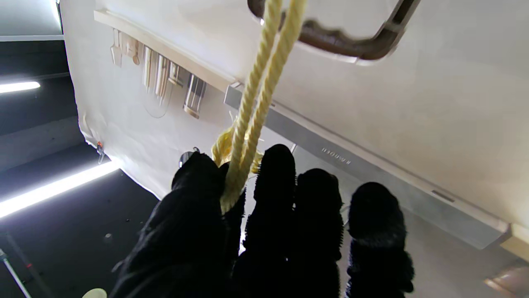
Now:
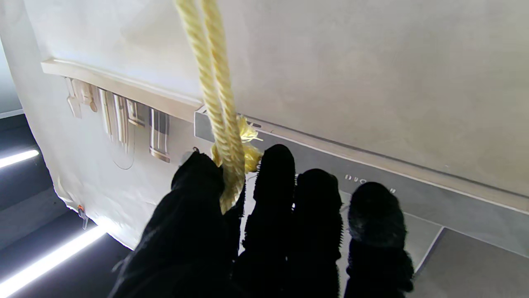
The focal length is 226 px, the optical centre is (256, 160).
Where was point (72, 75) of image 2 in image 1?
[122, 29]
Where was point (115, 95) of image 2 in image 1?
[161, 56]
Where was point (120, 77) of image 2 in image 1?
[169, 42]
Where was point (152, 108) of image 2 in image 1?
[192, 74]
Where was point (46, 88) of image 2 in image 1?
[93, 35]
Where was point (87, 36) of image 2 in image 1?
[146, 1]
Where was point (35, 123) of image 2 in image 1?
[74, 62]
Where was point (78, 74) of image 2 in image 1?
[128, 29]
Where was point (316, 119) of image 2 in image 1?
[314, 107]
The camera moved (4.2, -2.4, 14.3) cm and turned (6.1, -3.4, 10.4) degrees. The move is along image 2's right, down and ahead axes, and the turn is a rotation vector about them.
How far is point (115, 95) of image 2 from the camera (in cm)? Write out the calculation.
Same point in image 1: (161, 56)
Lens distortion: small
With the camera's turn undone = (161, 56) rotated by (-6.1, 3.4, -10.4) degrees = (166, 102)
Disparity in x = 166 - 115 = 51 px
Pixels from centre = 166 - 256 = -90 px
Depth = (focal length * move right - pixels from centre * move ahead) / disparity = (226 * 4.2 - (-90) * 14.3) / 51 = (949.2 - (-1287)) / 51 = 2236.2 / 51 = 43.8 cm
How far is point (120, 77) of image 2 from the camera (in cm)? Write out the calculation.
Same point in image 1: (169, 42)
Lens distortion: small
With the camera's turn undone = (169, 42) rotated by (-6.1, 3.4, -10.4) degrees = (171, 88)
Disparity in x = 171 - 120 = 51 px
Pixels from centre = 171 - 256 = -85 px
Depth = (focal length * move right - pixels from centre * move ahead) / disparity = (226 * 4.2 - (-85) * 14.3) / 51 = (949.2 - (-1215.5)) / 51 = 2164.7 / 51 = 42.4 cm
